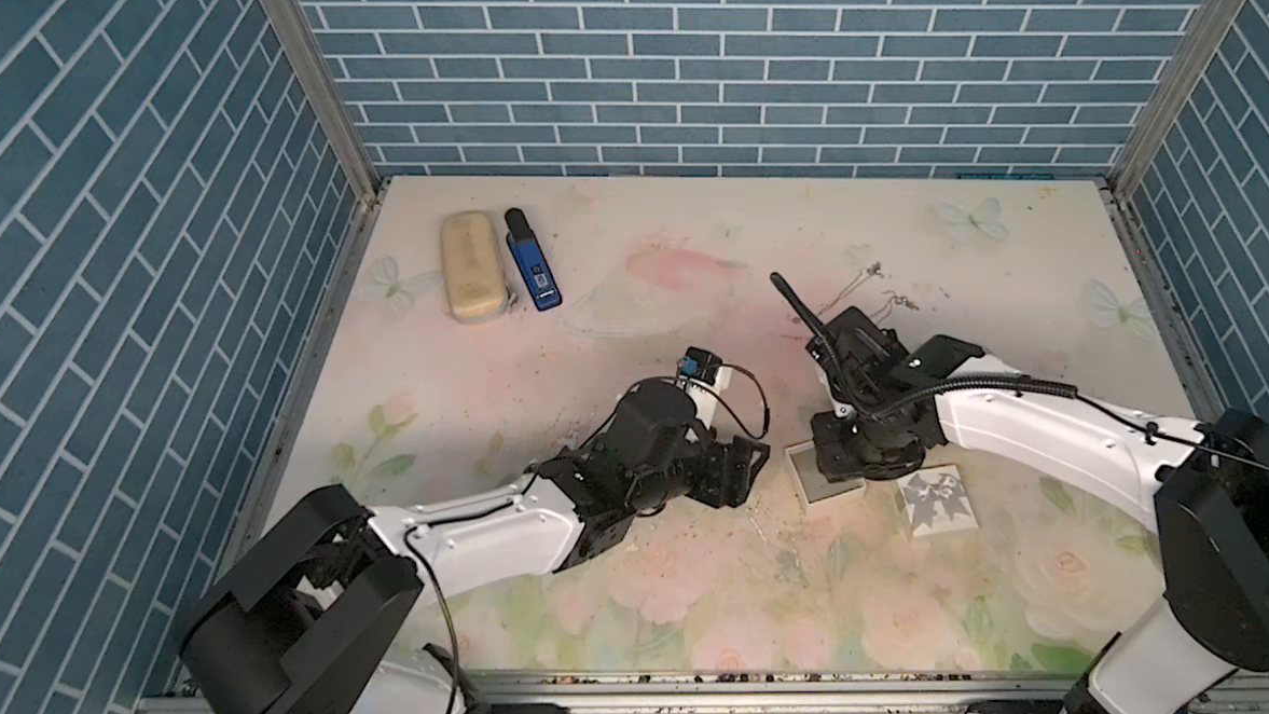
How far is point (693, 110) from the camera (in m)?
1.171
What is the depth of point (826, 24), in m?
1.059
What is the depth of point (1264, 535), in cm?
49.0
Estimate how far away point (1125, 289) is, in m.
1.123
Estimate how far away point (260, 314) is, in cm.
98.3
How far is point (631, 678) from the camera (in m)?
0.821
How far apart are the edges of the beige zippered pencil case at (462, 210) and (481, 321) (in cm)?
17.8
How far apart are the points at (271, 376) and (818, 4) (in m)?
0.853
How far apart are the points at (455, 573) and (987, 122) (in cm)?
98.2
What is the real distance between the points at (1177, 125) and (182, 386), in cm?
131.5
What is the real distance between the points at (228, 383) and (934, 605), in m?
0.829
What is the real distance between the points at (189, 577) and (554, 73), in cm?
74.0
